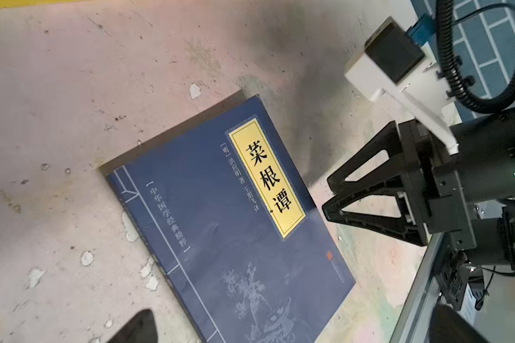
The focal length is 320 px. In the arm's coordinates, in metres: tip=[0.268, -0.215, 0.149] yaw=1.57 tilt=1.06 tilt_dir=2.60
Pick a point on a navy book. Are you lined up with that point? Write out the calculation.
Navy book: at (213, 195)
Spot straight below the gripper: (128, 300)
Error right in the image ≈ 0.044 m
Error up in the image ≈ 0.062 m
Image right, in the arm's axes = (cos(yaw), sin(yaw)) = (cos(1.57), sin(1.57)) = (0.001, 1.000)
Image up, in the arm's axes = (-sin(yaw), cos(yaw)) = (-1.000, 0.001)
Move = error right × image right + error up × image up = 0.044 × (0.001, 1.000) + 0.062 × (-1.000, 0.001) = (-0.062, 0.044) m
New position = tip + move = (0.268, -0.215) + (-0.062, 0.044) = (0.206, -0.171) m
Length of the move = √((-0.062)² + 0.044²) = 0.076 m
Lined up (within 0.02 m)? 0.076 ≥ 0.02, so no
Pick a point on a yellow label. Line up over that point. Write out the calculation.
Yellow label: at (254, 149)
Spot straight below the gripper: (128, 300)
Error right in the image ≈ 0.077 m
Error up in the image ≈ 0.101 m
Image right, in the arm's axes = (cos(yaw), sin(yaw)) = (cos(1.57), sin(1.57)) = (0.001, 1.000)
Image up, in the arm's axes = (-sin(yaw), cos(yaw)) = (-1.000, 0.001)
Move = error right × image right + error up × image up = 0.077 × (0.001, 1.000) + 0.101 × (-1.000, 0.001) = (-0.101, 0.077) m
New position = tip + move = (0.268, -0.215) + (-0.101, 0.077) = (0.167, -0.138) m
Length of the move = √((-0.101)² + 0.077²) = 0.127 m
Lined up already (within 0.02 m)? 0.127 ≥ 0.02, so no
